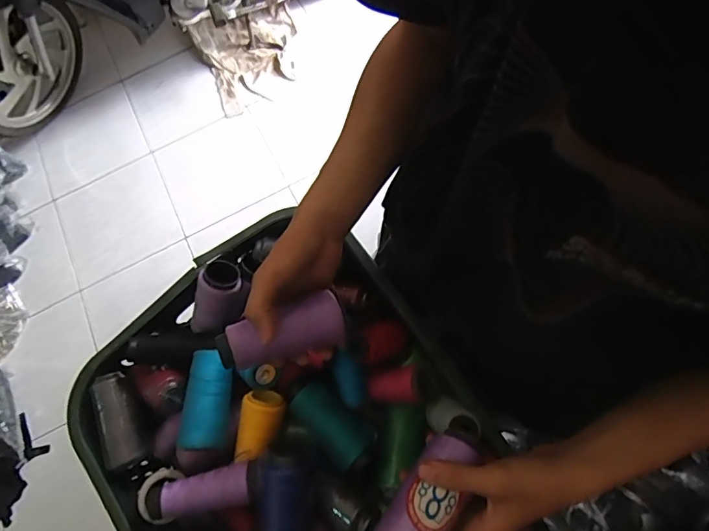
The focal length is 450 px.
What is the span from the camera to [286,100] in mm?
1731

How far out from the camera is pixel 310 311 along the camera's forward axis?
420 mm

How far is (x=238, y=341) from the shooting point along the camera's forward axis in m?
0.407

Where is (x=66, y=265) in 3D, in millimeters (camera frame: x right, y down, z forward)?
(-1015, 1, 1596)

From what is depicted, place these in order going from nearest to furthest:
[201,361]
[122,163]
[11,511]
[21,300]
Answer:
1. [201,361]
2. [11,511]
3. [21,300]
4. [122,163]

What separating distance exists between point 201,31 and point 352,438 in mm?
1792

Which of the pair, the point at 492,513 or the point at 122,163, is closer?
the point at 492,513

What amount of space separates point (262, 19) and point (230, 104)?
38.3 cm

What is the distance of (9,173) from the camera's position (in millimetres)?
1623

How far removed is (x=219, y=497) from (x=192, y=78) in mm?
1677

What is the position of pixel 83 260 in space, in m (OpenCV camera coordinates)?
(-0.918, -0.016, 1.536)

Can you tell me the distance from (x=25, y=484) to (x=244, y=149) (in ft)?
4.100

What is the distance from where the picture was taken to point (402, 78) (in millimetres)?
405

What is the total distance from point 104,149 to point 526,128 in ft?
5.908

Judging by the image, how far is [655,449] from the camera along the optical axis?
0.348 m

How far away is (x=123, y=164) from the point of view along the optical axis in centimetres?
167.3

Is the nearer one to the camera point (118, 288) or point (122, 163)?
point (118, 288)

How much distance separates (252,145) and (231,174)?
13.5cm

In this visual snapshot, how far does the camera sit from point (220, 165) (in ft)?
5.506

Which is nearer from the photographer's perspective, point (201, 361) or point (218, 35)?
point (201, 361)

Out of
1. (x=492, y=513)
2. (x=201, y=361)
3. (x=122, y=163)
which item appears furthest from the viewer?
(x=122, y=163)

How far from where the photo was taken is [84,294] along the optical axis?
148.6 centimetres

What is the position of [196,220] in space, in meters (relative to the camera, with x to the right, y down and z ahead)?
(-0.566, -0.161, 1.617)
